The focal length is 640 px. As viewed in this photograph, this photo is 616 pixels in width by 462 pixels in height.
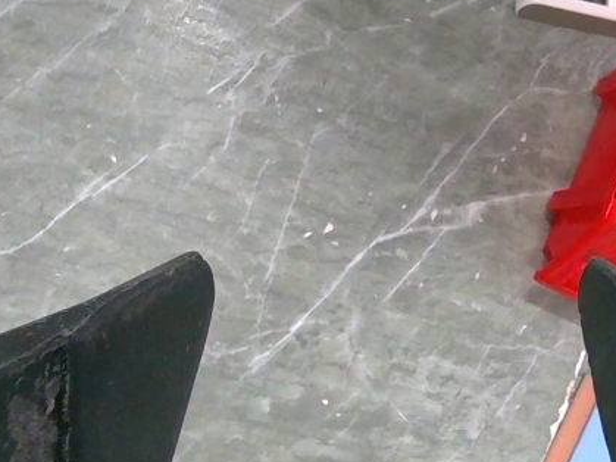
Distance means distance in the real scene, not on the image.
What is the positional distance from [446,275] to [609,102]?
16.5 cm

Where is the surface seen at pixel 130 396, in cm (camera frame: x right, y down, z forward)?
(-2.9, 2.8, 11.6)

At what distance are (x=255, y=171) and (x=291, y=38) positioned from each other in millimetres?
85

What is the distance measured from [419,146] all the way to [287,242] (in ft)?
0.336

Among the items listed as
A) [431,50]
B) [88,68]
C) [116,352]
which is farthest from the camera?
[431,50]

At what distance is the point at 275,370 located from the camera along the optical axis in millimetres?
381

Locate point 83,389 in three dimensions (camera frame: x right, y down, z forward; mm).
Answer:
(-32, 23, 100)

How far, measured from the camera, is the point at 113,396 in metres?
0.110

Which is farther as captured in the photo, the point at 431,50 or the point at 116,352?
the point at 431,50

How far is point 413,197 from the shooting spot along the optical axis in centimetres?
39.5

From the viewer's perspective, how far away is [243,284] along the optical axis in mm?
380

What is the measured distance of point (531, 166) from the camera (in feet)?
1.335

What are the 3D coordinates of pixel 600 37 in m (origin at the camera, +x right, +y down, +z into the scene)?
(0.207, -0.138, 0.418)

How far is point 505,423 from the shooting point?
0.398 metres

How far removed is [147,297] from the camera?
122mm

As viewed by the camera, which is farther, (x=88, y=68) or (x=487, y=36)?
(x=487, y=36)

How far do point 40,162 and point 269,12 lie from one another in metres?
0.154

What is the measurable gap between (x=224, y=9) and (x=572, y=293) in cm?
27.2

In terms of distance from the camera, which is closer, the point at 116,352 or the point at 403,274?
the point at 116,352

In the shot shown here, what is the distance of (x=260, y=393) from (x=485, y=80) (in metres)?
0.241

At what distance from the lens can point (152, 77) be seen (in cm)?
37.8

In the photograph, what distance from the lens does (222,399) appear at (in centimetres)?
37.7

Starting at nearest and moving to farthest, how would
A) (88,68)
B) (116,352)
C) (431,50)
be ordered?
(116,352)
(88,68)
(431,50)
